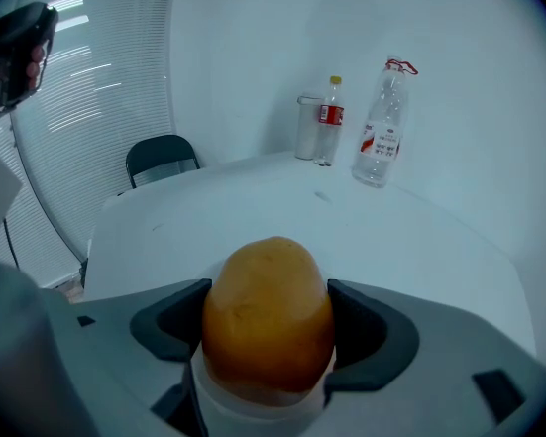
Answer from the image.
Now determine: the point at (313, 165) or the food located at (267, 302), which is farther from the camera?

the point at (313, 165)

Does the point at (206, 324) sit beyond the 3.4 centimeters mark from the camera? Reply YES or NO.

YES

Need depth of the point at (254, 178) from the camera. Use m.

about 0.33 meters

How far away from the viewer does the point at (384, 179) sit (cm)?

about 33 centimeters

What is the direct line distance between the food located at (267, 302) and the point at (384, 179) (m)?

about 0.42 meters

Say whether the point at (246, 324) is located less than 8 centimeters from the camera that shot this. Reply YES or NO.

YES

